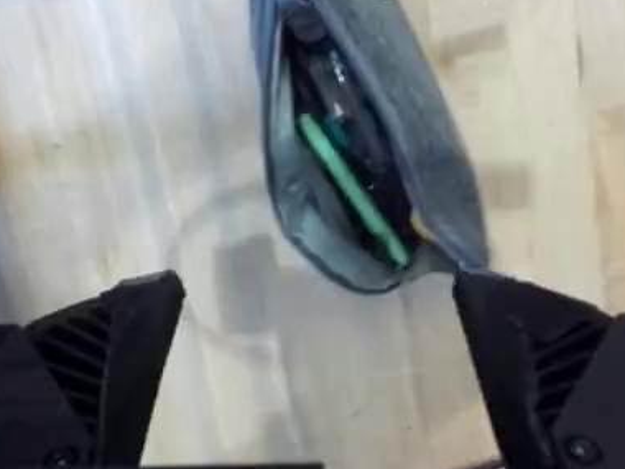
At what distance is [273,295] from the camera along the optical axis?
419 millimetres

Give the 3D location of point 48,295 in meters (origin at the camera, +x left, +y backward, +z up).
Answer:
(0.187, -0.427, -0.043)

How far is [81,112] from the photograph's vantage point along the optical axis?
1.316ft

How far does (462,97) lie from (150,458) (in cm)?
34.1

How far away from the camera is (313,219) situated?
0.34m

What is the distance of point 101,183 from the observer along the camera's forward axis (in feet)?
1.34

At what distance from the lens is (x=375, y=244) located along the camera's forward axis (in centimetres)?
37.8

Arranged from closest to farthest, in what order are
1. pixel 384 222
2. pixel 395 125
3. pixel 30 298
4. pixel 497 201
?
1. pixel 395 125
2. pixel 384 222
3. pixel 497 201
4. pixel 30 298

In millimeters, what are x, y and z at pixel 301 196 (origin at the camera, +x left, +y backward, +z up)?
(6, -332, 21)

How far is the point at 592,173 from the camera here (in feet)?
1.29

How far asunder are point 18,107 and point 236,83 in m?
0.15

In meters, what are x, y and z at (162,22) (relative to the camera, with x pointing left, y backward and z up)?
(0.096, -0.388, 0.136)

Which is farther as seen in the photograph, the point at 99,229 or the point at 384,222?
the point at 99,229

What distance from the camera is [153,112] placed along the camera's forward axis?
39.9 centimetres

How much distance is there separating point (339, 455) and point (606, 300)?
0.22 m

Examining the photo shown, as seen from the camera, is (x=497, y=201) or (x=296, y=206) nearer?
(x=296, y=206)

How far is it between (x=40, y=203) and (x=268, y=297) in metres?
0.17

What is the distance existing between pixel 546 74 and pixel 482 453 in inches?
10.48

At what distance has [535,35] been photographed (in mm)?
380

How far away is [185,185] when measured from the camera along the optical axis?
0.41 metres

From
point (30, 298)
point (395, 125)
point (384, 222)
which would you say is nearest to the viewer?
point (395, 125)

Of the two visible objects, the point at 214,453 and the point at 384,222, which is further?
the point at 214,453

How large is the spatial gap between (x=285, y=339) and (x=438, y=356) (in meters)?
0.11
